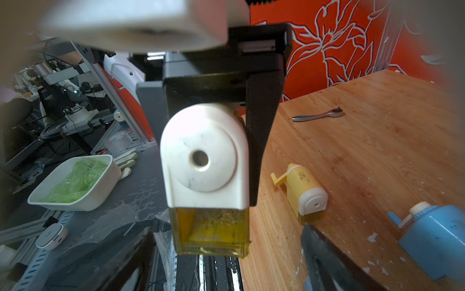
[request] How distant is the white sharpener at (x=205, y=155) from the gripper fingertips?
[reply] 49 mm
